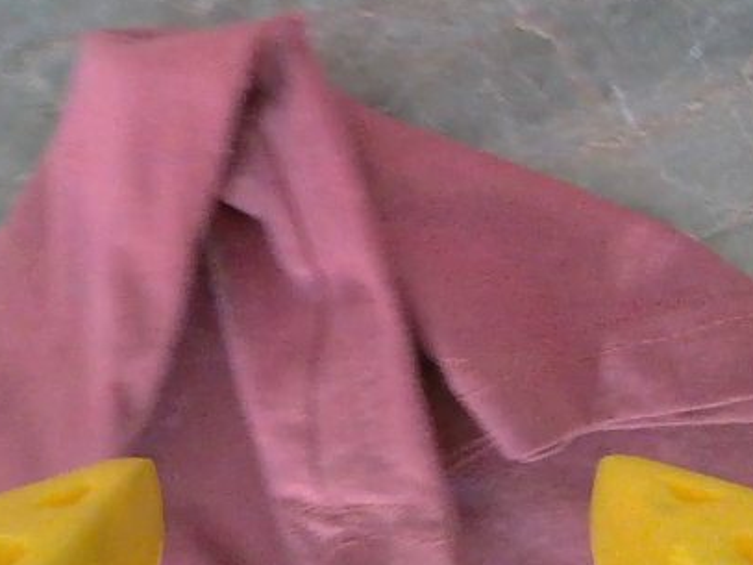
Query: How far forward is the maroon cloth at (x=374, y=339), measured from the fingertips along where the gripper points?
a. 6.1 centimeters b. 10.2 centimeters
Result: a. 6.1 centimeters
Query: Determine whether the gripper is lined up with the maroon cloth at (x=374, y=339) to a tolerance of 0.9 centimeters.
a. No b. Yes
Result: a. No
